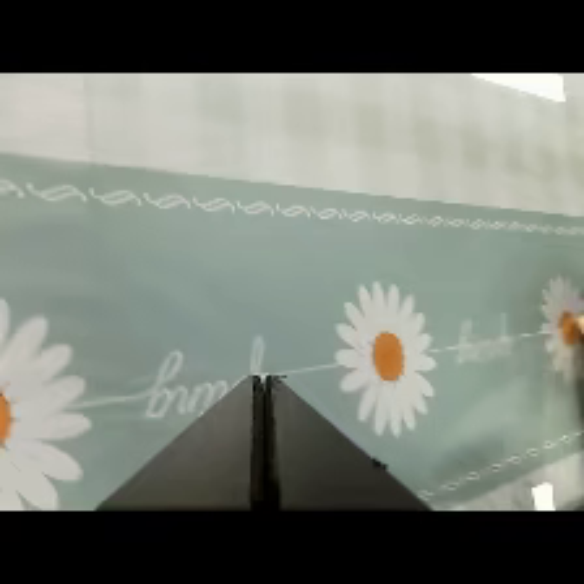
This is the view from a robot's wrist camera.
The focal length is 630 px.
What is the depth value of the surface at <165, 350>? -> About 0.372 m.
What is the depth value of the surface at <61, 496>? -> About 0.322 m.
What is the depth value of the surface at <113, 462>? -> About 0.342 m.
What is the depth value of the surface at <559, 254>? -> About 0.712 m.
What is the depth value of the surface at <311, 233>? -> About 0.465 m.
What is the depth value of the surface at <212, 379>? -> About 0.391 m.
